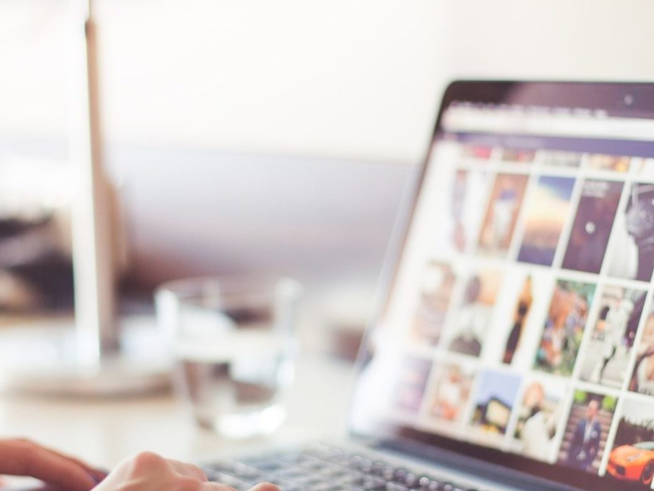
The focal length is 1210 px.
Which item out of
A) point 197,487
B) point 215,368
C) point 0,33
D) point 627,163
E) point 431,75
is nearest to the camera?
point 197,487

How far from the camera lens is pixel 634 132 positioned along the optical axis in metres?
0.83

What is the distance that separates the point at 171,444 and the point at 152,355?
0.83ft

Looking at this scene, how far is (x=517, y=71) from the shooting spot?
3.90ft

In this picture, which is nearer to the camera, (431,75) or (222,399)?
(222,399)

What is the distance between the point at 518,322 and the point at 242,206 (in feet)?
2.25

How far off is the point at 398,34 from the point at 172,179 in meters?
0.43

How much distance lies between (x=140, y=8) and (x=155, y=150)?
191 mm

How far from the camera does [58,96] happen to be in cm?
182

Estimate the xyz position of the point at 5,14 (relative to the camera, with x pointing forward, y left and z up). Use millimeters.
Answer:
(1884, 499, 358)

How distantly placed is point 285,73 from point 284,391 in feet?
1.53

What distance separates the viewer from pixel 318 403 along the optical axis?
114cm

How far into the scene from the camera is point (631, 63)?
109 centimetres

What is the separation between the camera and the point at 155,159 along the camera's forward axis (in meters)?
1.62

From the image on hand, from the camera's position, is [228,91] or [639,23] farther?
[228,91]

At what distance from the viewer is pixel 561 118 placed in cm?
89

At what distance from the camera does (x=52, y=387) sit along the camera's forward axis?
117cm

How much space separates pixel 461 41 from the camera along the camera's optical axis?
4.07ft

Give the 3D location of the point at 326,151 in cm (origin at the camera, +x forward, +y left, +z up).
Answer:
(140, 0, 11)

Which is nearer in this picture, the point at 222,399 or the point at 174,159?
the point at 222,399

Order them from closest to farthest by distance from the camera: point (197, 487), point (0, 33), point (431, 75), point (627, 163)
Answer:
point (197, 487)
point (627, 163)
point (431, 75)
point (0, 33)

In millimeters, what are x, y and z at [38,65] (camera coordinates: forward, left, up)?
(1842, 439, 273)

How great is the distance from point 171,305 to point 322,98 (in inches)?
16.4
